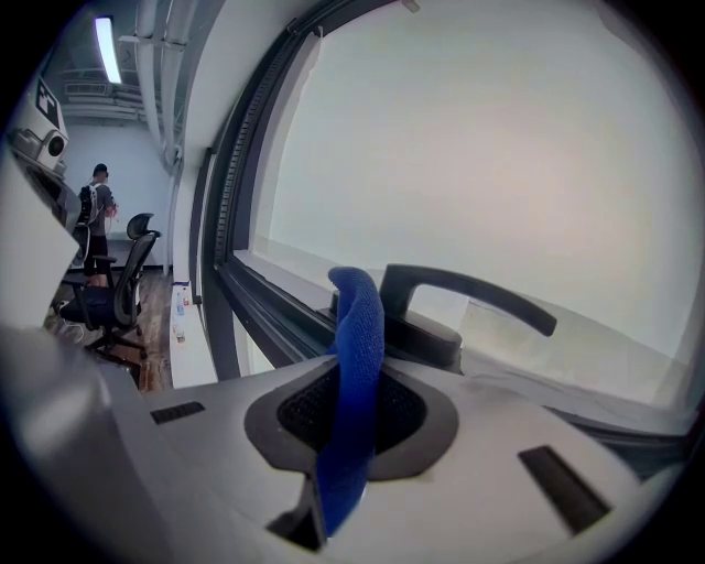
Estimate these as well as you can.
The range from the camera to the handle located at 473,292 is 0.09 metres.
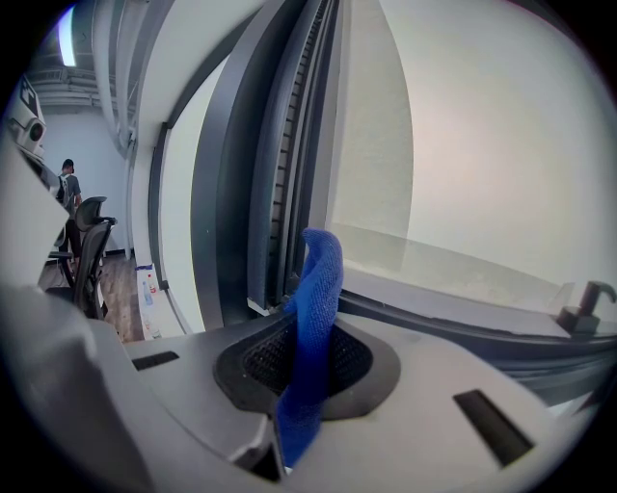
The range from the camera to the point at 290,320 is 0.08 metres.
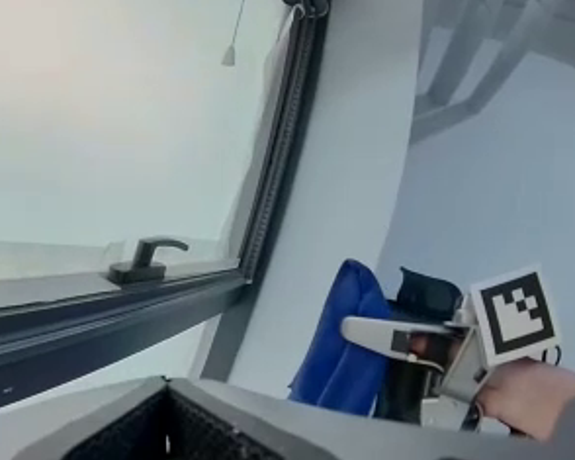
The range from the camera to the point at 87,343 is 0.25 metres.
